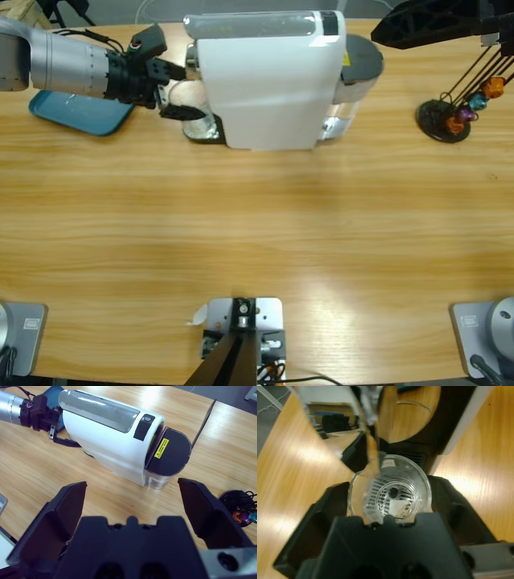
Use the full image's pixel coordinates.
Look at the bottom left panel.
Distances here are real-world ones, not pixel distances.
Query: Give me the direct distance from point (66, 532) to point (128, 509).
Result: 317 millimetres.
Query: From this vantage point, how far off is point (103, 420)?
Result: 215 millimetres.
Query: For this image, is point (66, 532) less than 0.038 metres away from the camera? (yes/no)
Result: No.
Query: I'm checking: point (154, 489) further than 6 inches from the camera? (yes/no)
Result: Yes.
